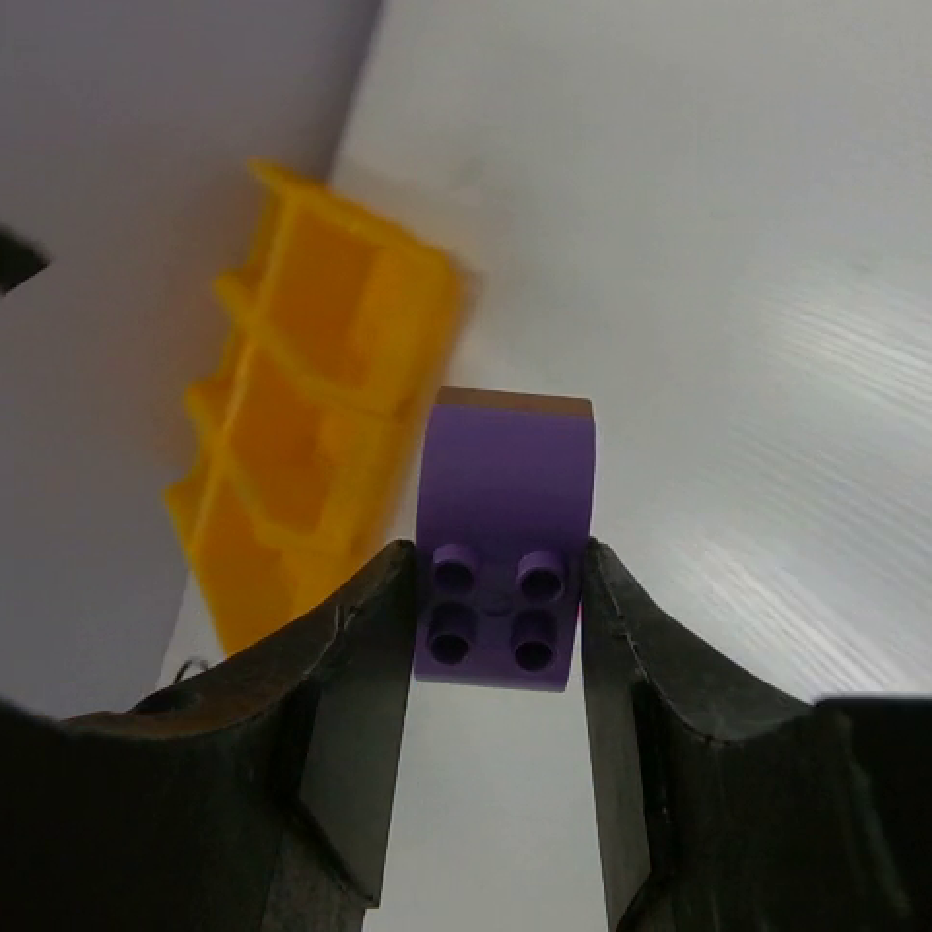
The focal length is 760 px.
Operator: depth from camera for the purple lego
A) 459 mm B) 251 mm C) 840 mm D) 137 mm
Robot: D) 137 mm
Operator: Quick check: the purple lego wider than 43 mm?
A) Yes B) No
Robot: B) No
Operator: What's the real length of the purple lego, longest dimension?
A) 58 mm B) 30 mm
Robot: A) 58 mm
